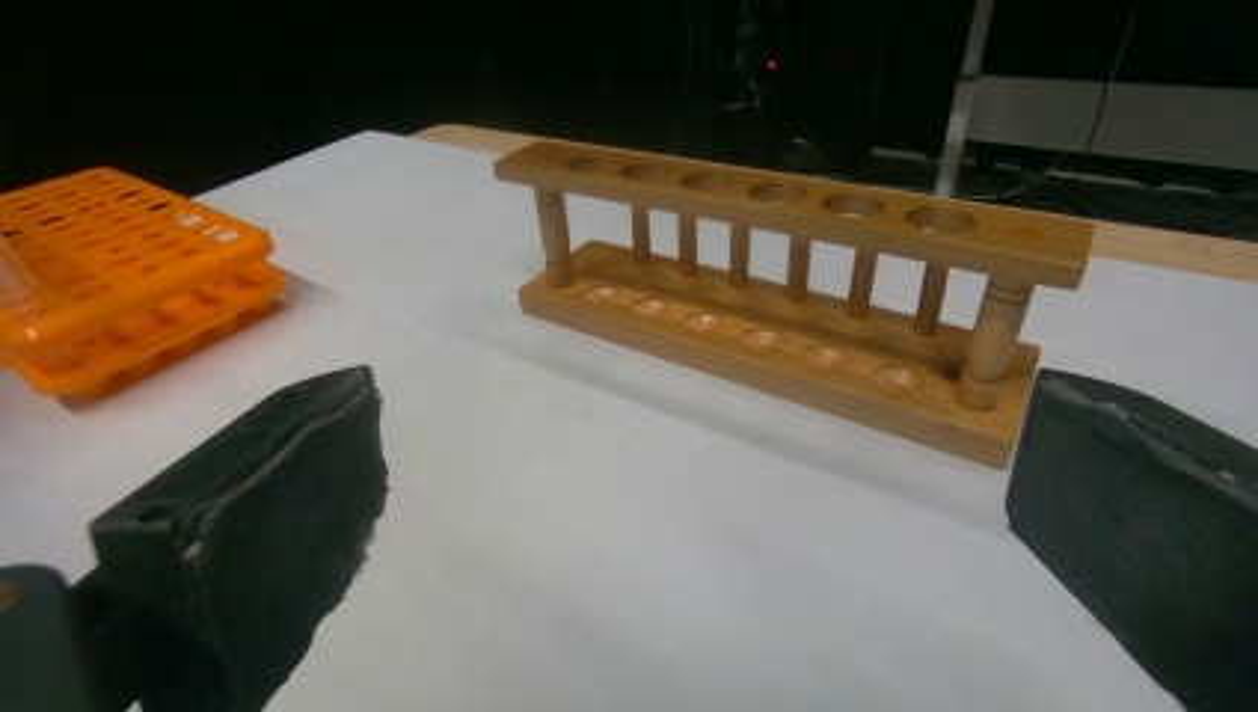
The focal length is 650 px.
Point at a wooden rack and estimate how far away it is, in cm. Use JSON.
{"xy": [927, 378], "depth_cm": 26.2}
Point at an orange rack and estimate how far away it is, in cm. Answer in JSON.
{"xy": [137, 274], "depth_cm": 33.1}
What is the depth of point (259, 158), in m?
1.160
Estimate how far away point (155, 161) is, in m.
1.004
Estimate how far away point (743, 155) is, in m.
1.937
